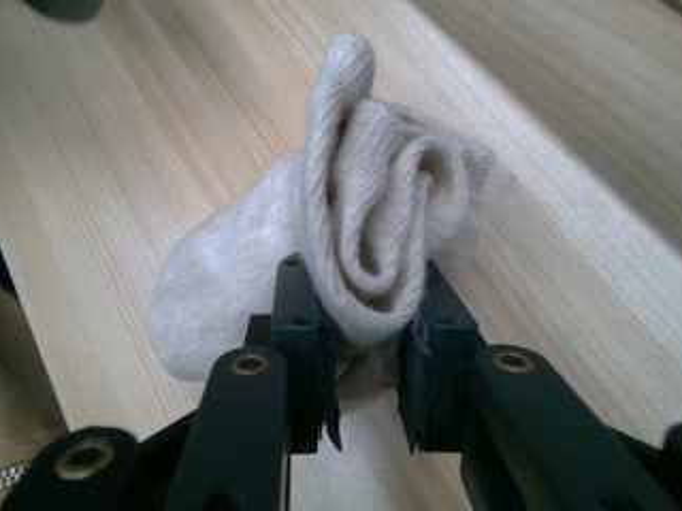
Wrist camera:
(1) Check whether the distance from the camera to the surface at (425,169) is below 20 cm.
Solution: yes
